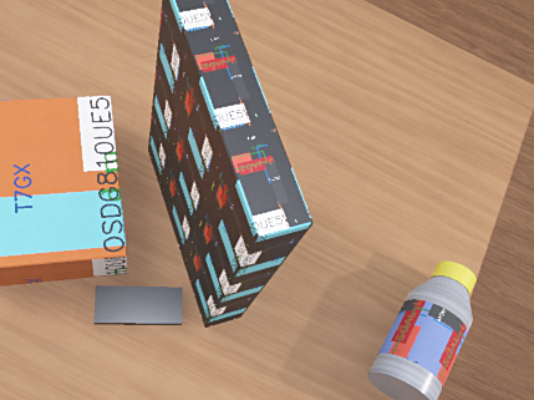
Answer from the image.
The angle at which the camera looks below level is 64°.
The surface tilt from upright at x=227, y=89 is 90°.
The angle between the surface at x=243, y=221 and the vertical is 0°.
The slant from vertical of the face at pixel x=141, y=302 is 90°.
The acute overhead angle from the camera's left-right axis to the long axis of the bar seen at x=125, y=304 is 3°.
